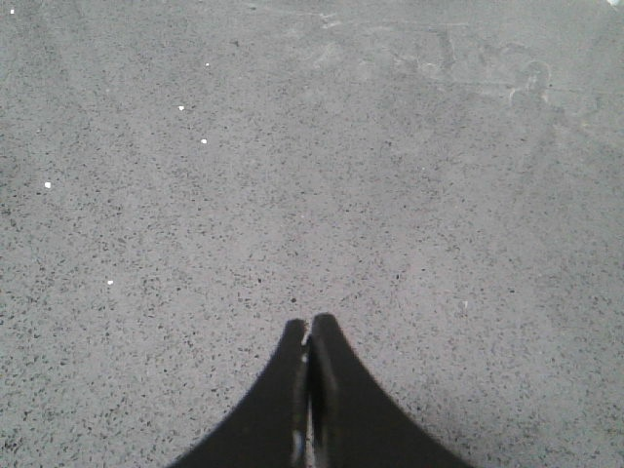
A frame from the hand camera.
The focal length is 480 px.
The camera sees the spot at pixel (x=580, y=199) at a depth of 391 mm.
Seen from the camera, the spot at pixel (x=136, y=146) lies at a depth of 394 mm.
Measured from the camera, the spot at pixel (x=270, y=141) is 409 mm away.
